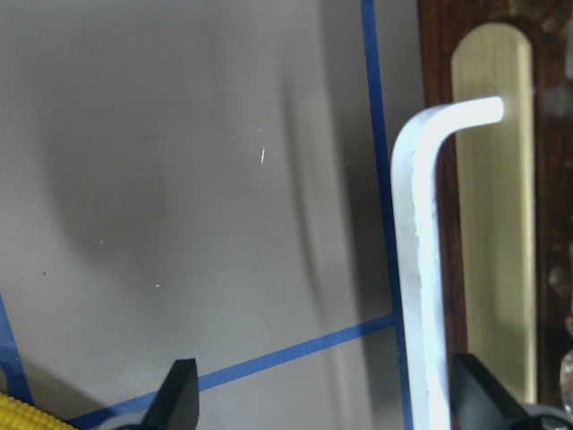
Input: From the camera's perspective on the wrist, up or down to point at the whitish handle at (417, 259)?
Output: Up
Input: Is the whitish handle at (417, 259) left or right of the robot hand?
Output: Right
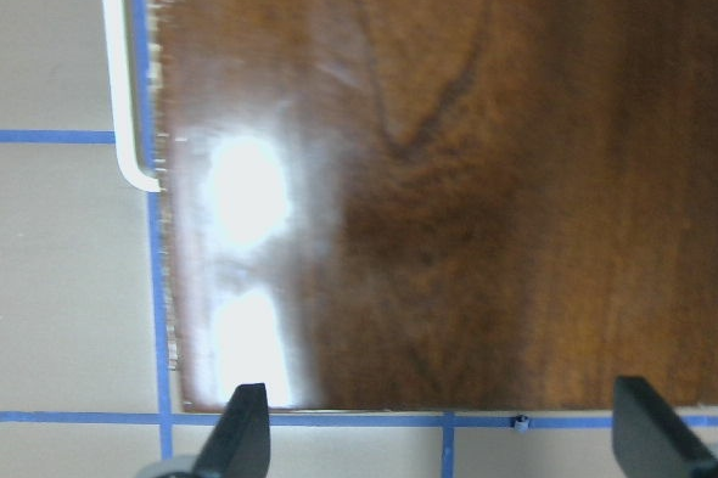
Input: From the camera's perspective on the wrist, up or down to point at the handle at (123, 77)?
Output: Up
Input: Is the handle at (123, 77) left or right of the robot hand?
Output: Left
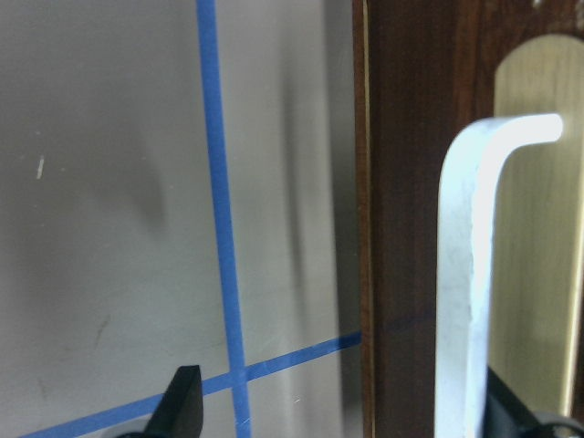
Input: From the camera's perspective on the wrist, up or down to point at the whitish handle at (464, 275)?
Output: Up
Input: Is the whitish handle at (464, 275) left or right of the robot hand?
Output: Right
